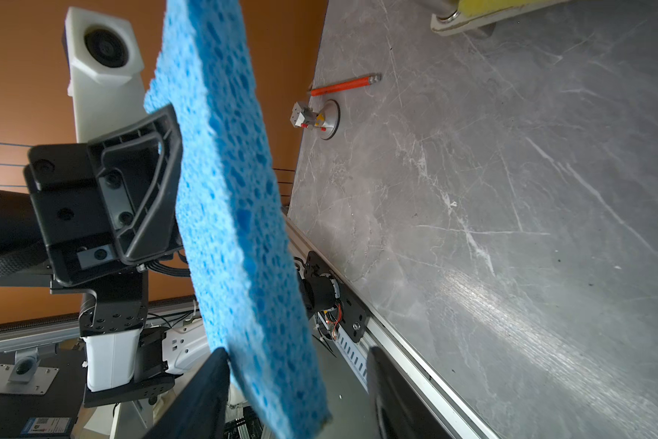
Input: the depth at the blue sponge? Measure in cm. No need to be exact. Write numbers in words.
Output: Seven centimetres.
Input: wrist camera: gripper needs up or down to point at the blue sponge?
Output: Up.
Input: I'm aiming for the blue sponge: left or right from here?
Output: Left.
